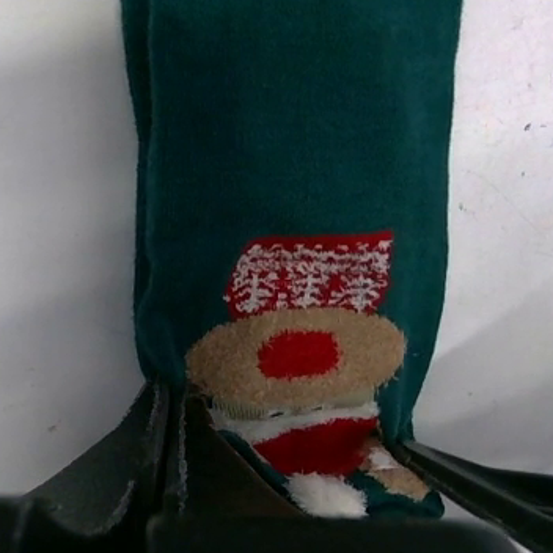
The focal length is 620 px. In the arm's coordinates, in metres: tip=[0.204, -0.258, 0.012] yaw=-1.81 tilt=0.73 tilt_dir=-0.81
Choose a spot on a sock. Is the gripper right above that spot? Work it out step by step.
Sock: at (291, 60)
Going straight down, the gripper lands at: (168, 385)
Error right in the picture: about 0.025 m
Error up in the picture: about 0.075 m
Picture right, in the arm's axes = (cos(yaw), sin(yaw)) = (cos(-1.81), sin(-1.81)) = (-0.237, -0.972)
Picture up, in the arm's axes = (-sin(yaw), cos(yaw)) = (0.972, -0.237)
Move = error right * picture right + error up * picture up = 0.025 * (-0.237, -0.972) + 0.075 * (0.972, -0.237) = (0.067, -0.042) m
Goal = tip + move = (0.204, -0.258) + (0.067, -0.042) = (0.271, -0.300) m
Distance to move = sqrt(0.067^2 + (-0.042)^2) = 0.079 m
Lined up (within 0.02 m)? 0.079 >= 0.02, so no
